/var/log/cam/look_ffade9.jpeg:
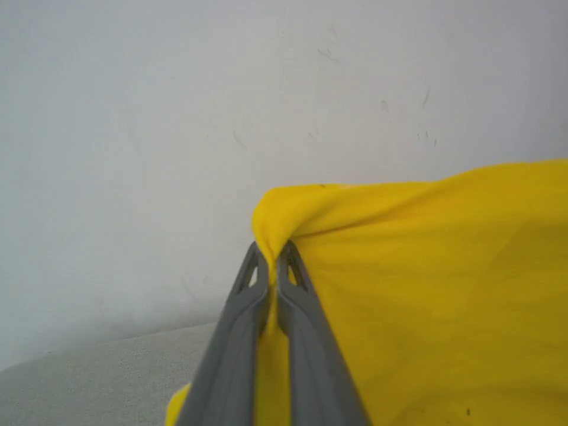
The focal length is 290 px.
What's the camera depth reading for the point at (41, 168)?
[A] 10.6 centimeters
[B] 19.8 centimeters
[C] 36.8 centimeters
[C] 36.8 centimeters
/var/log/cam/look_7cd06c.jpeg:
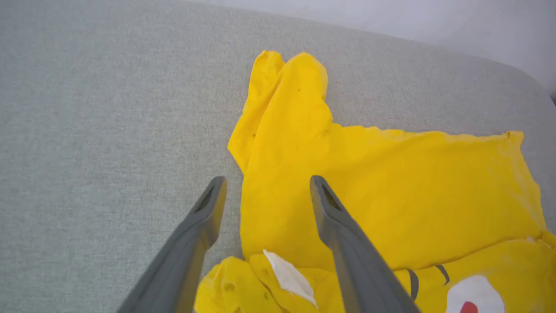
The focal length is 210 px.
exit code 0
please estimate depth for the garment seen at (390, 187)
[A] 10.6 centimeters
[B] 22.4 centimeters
[B] 22.4 centimeters
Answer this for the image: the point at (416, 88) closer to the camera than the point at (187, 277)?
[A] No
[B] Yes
[A] No
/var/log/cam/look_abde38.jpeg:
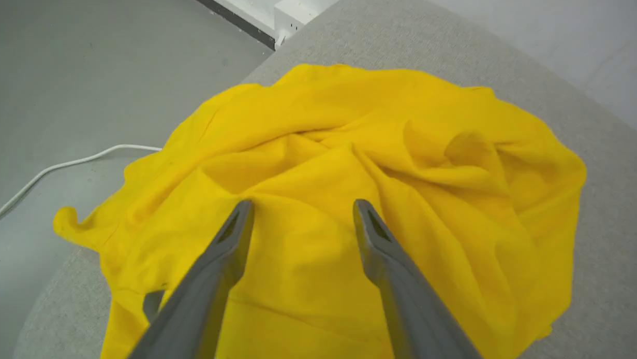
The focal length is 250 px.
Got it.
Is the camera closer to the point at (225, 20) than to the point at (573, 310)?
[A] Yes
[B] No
[B] No
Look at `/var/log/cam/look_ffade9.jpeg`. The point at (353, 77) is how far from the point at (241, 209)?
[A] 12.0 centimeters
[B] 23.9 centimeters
[B] 23.9 centimeters
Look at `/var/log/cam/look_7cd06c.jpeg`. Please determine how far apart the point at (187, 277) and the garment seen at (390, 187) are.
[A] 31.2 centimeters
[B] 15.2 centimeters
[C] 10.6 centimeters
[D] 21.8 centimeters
[D] 21.8 centimeters
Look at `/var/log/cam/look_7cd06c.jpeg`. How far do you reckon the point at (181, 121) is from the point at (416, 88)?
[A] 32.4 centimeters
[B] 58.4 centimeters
[A] 32.4 centimeters
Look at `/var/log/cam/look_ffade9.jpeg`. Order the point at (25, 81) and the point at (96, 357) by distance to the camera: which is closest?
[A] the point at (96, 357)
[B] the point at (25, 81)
[B] the point at (25, 81)
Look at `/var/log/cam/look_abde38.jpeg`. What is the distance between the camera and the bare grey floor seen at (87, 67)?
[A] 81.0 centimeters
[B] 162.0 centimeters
[A] 81.0 centimeters
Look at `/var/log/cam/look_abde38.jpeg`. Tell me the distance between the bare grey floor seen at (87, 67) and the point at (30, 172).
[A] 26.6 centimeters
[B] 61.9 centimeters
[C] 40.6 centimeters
[C] 40.6 centimeters
